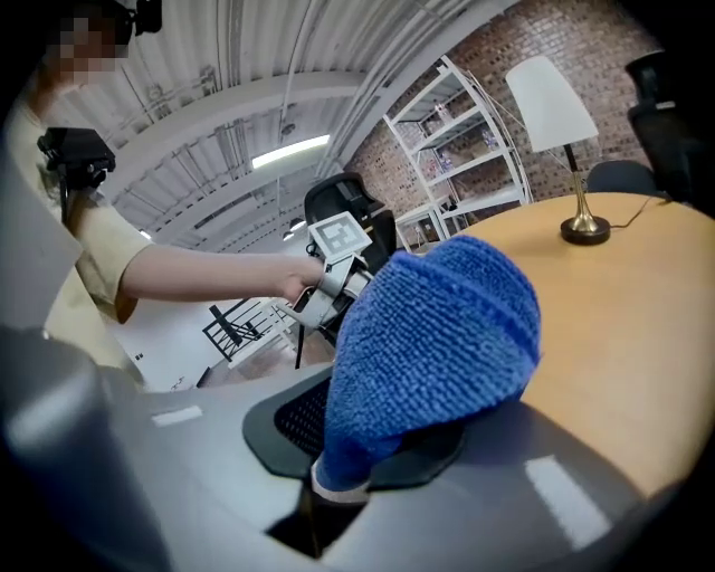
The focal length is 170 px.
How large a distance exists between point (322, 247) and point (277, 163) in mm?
3666

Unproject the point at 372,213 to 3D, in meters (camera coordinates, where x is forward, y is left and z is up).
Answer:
(0.629, -0.056, 0.254)

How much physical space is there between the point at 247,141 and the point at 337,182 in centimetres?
259.4

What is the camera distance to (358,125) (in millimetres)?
2462

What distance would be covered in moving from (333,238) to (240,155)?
10.397 feet

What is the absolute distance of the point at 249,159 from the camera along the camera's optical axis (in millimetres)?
2191

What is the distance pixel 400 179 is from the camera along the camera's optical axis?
106.17 inches

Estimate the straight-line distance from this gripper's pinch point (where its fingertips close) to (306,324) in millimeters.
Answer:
110

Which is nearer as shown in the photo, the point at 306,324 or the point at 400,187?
the point at 306,324

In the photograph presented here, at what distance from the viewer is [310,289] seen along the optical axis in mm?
210

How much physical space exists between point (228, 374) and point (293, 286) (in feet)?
12.338

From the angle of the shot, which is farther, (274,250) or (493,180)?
(274,250)

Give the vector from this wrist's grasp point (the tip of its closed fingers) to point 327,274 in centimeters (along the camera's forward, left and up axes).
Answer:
(9.0, 2.9, 5.9)

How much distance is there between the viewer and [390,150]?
2432 mm

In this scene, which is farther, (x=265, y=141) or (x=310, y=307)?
(x=265, y=141)

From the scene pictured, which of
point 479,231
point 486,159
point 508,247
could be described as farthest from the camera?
point 486,159

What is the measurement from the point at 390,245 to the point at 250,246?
5.310m

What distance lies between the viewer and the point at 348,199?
572 mm

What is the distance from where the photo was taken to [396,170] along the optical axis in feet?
8.635

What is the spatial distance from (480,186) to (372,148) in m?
2.017

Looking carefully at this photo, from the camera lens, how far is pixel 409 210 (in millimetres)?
2993

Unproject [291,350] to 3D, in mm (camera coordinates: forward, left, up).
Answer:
(2350, 1021, -1080)

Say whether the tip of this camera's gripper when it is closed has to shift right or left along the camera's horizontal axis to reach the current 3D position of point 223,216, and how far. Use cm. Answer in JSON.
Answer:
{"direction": "left", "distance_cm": 274.8}

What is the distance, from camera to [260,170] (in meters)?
2.586

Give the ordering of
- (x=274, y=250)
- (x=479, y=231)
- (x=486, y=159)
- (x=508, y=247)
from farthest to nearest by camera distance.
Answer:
(x=274, y=250)
(x=486, y=159)
(x=479, y=231)
(x=508, y=247)

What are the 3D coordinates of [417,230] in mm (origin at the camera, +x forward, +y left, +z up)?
(3063, -1129, 931)
